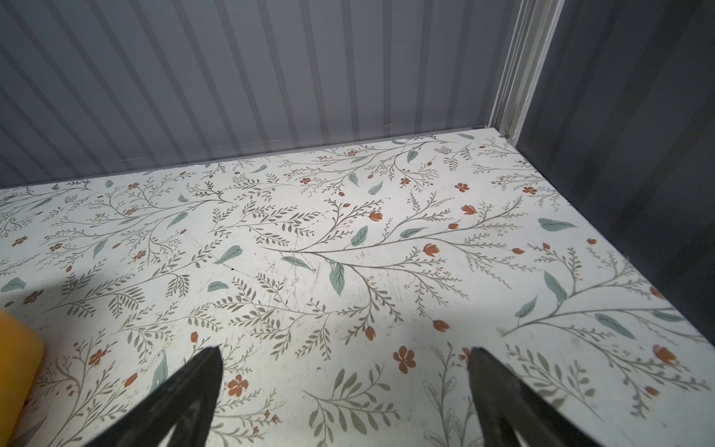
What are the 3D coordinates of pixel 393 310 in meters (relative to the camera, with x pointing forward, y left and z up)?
(0.215, -0.041, -0.073)

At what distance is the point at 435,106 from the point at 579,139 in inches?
7.92

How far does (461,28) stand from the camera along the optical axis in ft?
1.18

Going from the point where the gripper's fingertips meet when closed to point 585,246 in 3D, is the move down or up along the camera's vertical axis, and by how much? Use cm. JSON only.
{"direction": "up", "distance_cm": 2.7}

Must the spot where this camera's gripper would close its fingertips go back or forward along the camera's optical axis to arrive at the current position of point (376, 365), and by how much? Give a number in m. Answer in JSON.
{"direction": "forward", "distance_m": 0.092}

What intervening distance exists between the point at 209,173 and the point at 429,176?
0.34 meters

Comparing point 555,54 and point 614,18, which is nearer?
point 614,18

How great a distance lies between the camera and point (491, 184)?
31.3cm

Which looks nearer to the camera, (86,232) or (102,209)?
(86,232)

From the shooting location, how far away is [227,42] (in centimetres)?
36.6

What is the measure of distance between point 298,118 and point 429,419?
0.42 meters

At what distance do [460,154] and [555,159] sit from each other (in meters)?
0.12

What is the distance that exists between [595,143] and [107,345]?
0.54 m

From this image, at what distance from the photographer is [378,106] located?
0.43m

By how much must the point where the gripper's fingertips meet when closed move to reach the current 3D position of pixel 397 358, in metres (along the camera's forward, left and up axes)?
(0.094, -0.038, -0.047)

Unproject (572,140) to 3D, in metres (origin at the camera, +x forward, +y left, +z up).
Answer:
(0.318, -0.288, 0.094)

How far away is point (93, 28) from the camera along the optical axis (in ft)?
1.16

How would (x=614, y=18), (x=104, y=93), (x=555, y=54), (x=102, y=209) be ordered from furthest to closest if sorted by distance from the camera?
1. (x=104, y=93)
2. (x=102, y=209)
3. (x=555, y=54)
4. (x=614, y=18)

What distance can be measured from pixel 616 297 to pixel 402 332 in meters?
0.17

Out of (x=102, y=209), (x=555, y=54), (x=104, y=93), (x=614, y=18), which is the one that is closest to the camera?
(x=614, y=18)

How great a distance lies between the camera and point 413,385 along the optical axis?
6.91 inches

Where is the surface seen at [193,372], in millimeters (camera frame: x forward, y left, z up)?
(74, 45, -42)

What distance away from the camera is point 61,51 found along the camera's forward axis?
37.0 centimetres

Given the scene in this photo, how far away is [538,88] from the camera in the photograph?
36.8 centimetres

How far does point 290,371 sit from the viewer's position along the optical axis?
19.2 centimetres

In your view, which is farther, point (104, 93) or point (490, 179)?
point (104, 93)

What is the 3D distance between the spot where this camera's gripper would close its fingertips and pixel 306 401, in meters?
0.11
